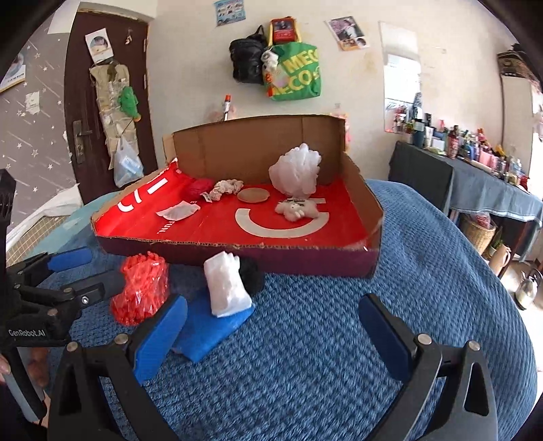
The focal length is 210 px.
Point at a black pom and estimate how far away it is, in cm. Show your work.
Position in the image: (251, 276)
Edge pixels: (245, 257), (258, 292)
Apparent size = √((258 − 245)² + (292 − 257)²) = 37 px
Physical size ≈ 3.2 cm
Distance = focal length × physical size ÷ apparent size = 210 × 3.2 ÷ 37 = 18.2 cm
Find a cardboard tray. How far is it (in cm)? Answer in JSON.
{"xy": [234, 149], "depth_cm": 38.6}
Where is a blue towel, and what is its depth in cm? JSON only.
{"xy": [302, 371], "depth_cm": 11.8}
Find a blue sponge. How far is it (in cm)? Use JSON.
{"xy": [202, 331], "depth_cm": 13.8}
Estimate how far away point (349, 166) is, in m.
0.28
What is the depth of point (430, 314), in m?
0.13
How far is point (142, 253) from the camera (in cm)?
21.6
